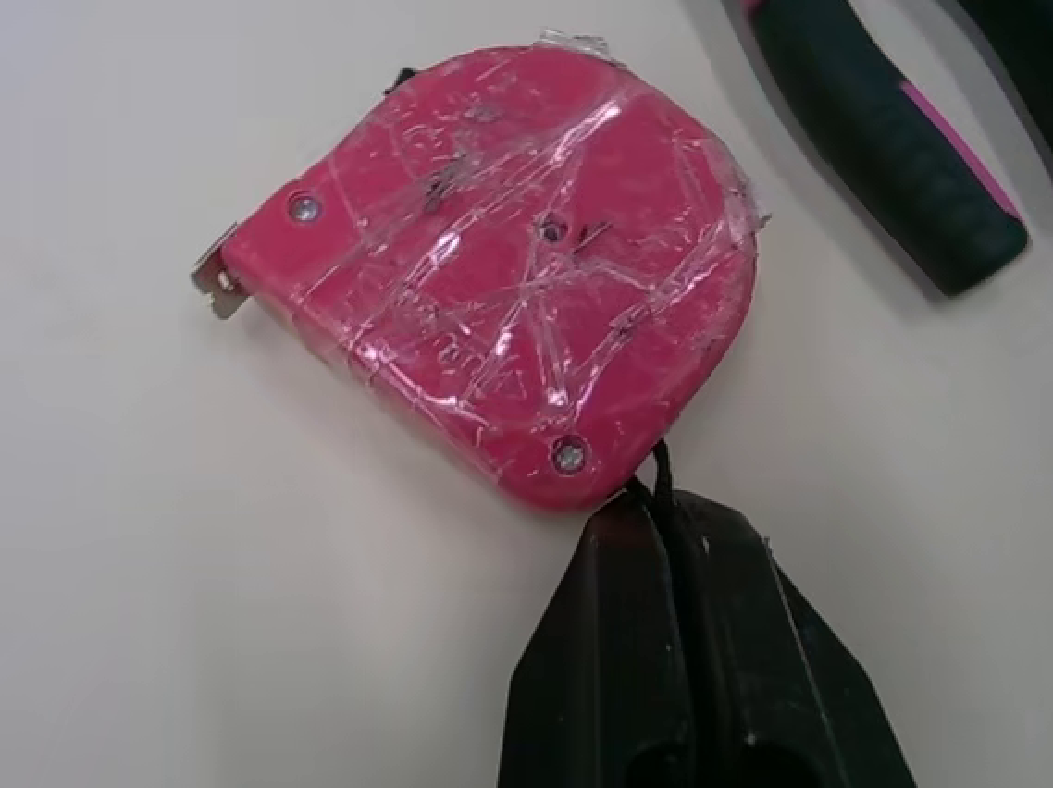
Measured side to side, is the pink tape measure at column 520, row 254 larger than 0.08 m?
no
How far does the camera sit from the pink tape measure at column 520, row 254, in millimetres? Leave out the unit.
93
